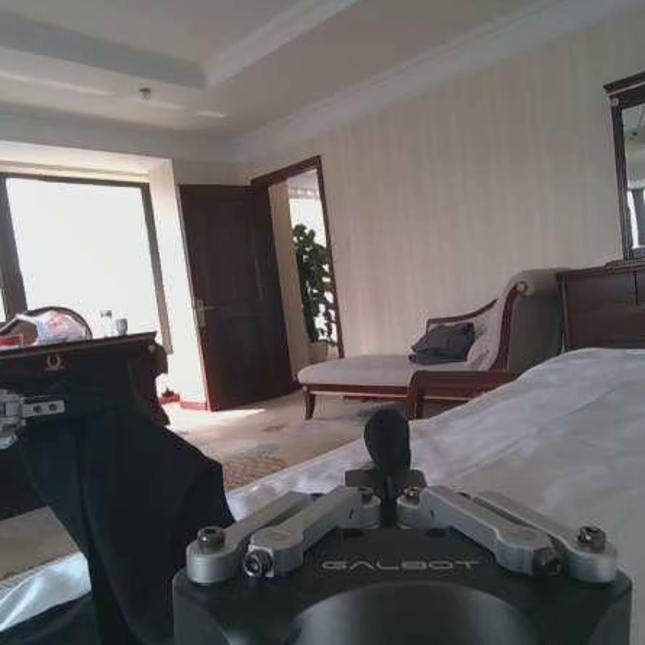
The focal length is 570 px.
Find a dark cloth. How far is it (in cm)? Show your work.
Location: (444, 344)
Endpoints: (412, 347), (473, 340)
Apparent span = √((473 - 412)² + (347 - 340)²) = 61 px
Actual span ≈ 39.6 cm
Distance = focal length × actual span / apparent span = 570 × 39.6 / 61 = 370.0 cm
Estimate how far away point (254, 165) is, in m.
5.356
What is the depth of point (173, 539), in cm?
44.4
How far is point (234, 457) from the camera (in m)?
3.406
